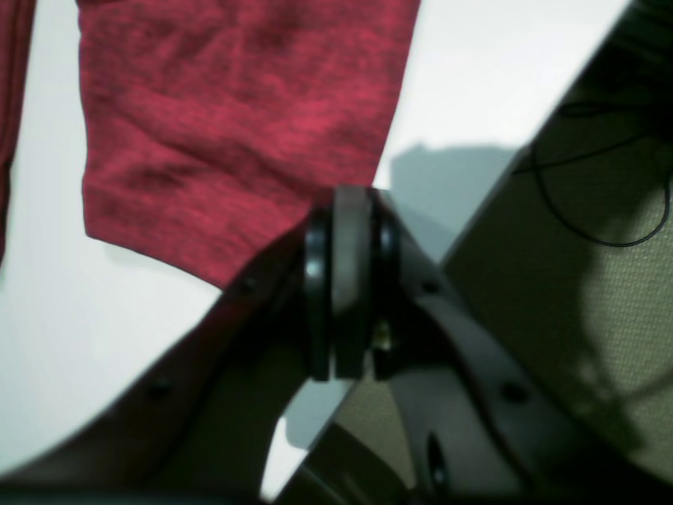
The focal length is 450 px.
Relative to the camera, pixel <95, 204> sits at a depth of 0.18 m.
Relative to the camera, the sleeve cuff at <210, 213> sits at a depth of 0.17 m.
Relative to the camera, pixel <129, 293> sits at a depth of 0.20 m.
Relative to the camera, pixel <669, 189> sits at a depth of 0.65 m.
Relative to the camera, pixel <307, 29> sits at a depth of 0.14 m.
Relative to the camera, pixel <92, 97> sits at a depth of 0.17 m.
